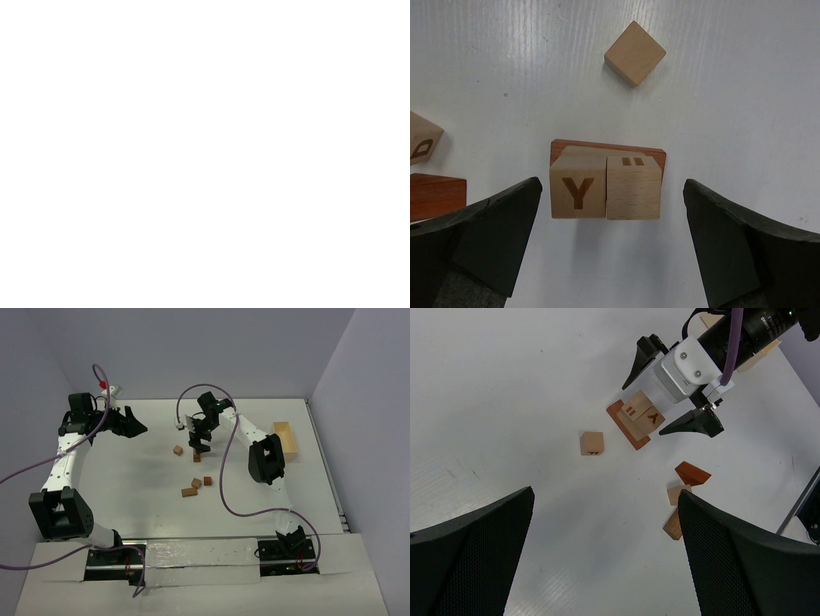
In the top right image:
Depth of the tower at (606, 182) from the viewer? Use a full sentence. The estimated depth of the tower at (606, 182) from the camera is 135 mm.
